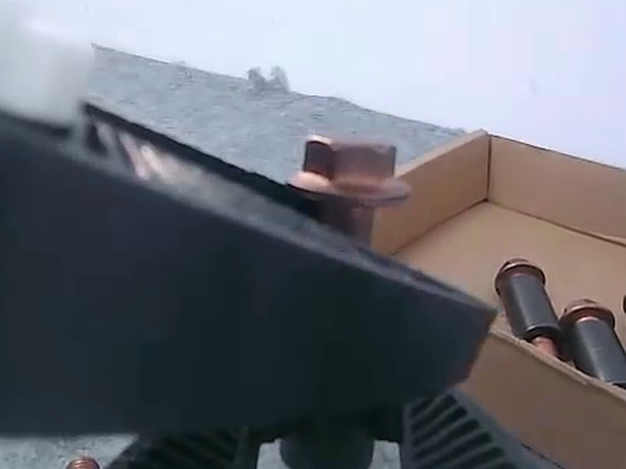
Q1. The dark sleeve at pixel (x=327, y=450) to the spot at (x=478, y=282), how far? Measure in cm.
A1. 17.7 cm.

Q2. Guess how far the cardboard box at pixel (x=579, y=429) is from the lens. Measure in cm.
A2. 17.3 cm.

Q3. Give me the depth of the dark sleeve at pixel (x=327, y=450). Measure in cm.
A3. 10.6 cm.

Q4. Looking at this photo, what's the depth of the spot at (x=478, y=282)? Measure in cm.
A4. 26.8 cm.

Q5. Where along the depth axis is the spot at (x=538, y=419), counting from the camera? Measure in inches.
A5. 7.2 in.

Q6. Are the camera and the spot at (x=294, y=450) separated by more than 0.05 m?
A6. Yes.

